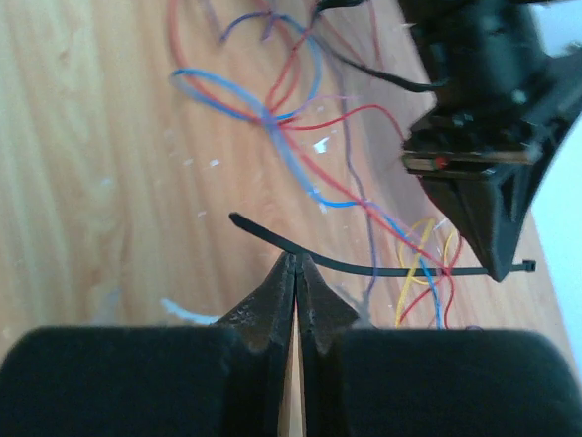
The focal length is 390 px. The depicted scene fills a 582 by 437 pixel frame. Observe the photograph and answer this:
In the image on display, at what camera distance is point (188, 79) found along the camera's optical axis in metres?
0.190

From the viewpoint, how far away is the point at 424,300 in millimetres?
302

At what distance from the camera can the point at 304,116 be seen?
0.247 m

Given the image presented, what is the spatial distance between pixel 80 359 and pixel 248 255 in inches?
6.23

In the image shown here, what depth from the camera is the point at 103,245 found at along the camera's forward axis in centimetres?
14.7

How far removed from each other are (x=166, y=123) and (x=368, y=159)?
0.162 meters

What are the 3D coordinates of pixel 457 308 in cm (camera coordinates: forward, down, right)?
(33.9, 7.9, 14.7)

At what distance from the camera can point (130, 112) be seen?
16.6 cm

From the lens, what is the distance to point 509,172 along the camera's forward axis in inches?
7.74

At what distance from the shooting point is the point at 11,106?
0.135 m

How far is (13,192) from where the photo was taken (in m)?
0.131

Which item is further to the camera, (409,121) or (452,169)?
(409,121)

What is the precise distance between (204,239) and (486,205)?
0.484 feet

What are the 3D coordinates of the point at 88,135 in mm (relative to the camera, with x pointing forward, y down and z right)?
(151, -33, -79)

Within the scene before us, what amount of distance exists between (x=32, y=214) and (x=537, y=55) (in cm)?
23.2

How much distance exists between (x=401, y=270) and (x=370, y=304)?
0.160 feet

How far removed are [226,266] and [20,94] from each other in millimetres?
105

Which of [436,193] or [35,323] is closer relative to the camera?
[35,323]

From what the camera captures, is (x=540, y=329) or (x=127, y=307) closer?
(x=127, y=307)

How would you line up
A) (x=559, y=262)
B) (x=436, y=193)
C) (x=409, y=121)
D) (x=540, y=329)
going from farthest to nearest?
(x=559, y=262), (x=540, y=329), (x=409, y=121), (x=436, y=193)

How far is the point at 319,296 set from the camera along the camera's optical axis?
0.315ft

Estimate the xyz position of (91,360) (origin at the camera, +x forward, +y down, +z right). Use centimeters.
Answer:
(3.5, 1.3, -1.8)

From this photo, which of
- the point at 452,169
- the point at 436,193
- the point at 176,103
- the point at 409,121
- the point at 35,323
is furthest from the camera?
the point at 409,121
